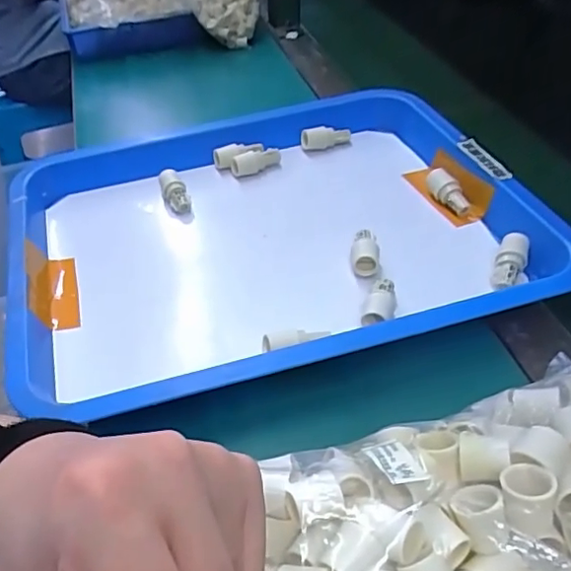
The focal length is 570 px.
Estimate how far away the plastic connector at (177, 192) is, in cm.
56.1
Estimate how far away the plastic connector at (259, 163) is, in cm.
58.5
